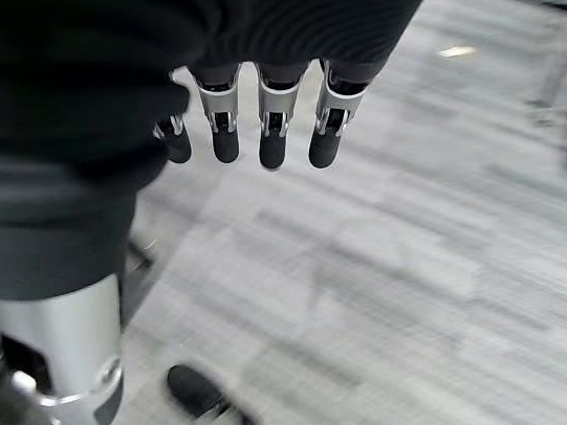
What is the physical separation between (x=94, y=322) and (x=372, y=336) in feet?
1.872

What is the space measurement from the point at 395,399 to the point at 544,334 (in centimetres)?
27.8

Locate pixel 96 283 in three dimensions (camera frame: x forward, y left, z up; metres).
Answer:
(0.074, 0.045, -0.017)

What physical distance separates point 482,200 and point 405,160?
0.166m

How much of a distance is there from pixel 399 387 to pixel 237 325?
0.285 m

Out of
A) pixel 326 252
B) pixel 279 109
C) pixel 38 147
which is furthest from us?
pixel 326 252

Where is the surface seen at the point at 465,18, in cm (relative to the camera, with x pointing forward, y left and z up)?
(94.4, -46.7, 50.0)

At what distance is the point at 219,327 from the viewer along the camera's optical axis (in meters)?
0.571

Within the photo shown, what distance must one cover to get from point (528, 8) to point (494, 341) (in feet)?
2.918

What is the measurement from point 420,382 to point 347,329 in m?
0.137

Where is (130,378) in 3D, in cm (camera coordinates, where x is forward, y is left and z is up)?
(52.6, 26.3, -28.6)

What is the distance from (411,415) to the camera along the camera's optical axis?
1.716ft

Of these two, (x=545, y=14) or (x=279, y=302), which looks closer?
(x=279, y=302)

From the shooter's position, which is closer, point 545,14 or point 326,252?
point 326,252

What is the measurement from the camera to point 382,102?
81.9 centimetres

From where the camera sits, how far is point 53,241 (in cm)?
6.4

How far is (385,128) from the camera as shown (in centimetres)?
78.3

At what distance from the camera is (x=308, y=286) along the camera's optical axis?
613 mm

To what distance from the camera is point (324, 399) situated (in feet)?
1.728

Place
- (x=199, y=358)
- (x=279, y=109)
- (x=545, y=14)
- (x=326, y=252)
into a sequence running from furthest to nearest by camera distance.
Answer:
(x=545, y=14)
(x=326, y=252)
(x=199, y=358)
(x=279, y=109)

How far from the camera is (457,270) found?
0.635 m

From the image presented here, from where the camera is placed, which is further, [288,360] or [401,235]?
[401,235]

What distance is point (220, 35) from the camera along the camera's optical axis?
0.068 meters
